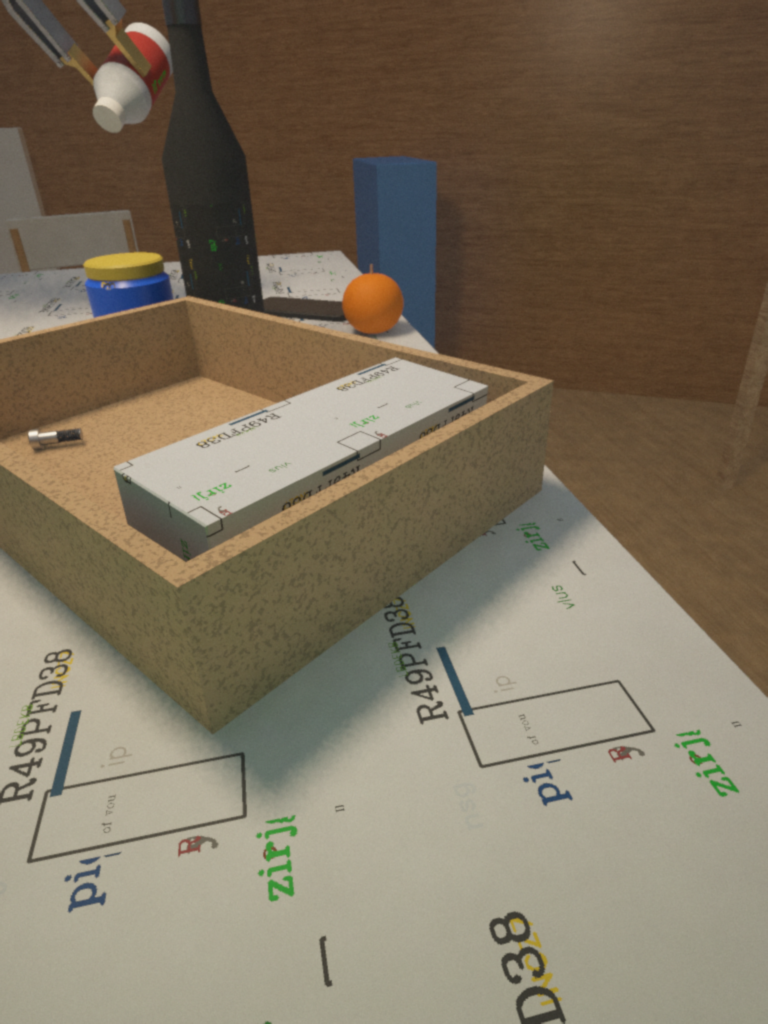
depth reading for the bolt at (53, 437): 494 millimeters
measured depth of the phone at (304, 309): 828 millimeters
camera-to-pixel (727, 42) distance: 2275 millimeters
